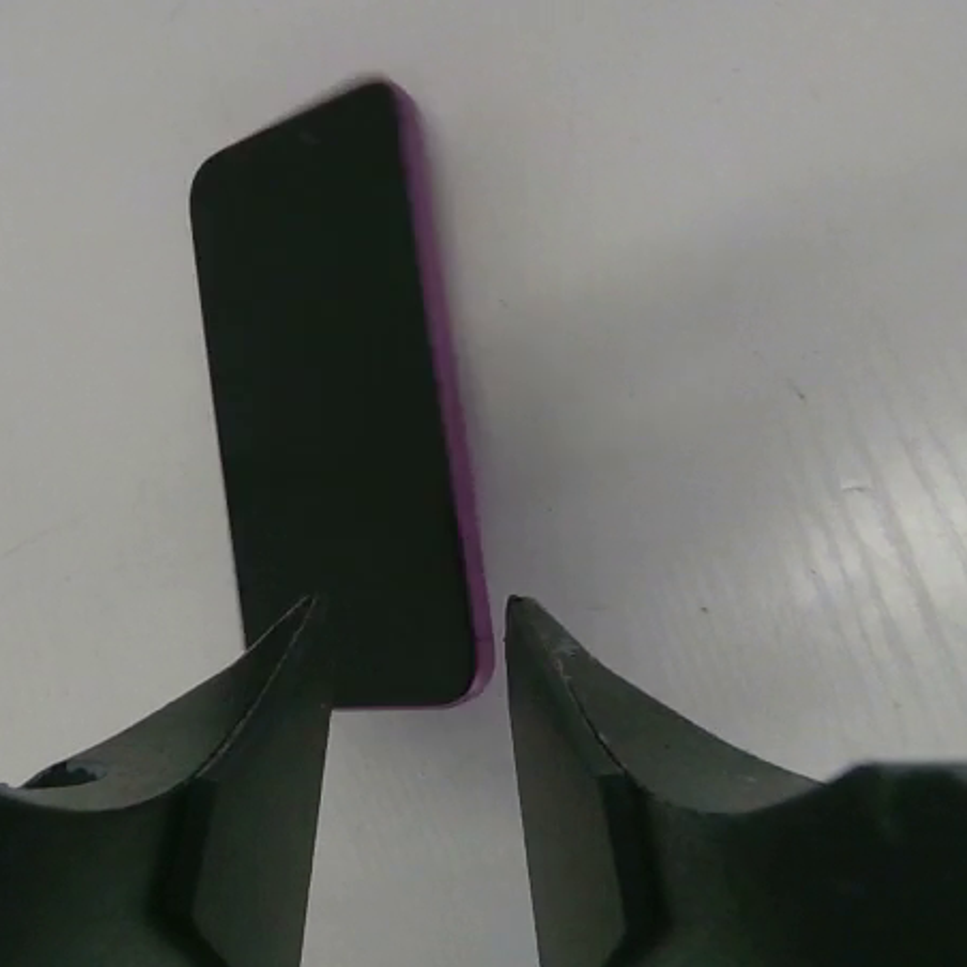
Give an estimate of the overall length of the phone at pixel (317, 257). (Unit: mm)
154 mm

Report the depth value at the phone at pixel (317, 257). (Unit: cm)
21.5 cm

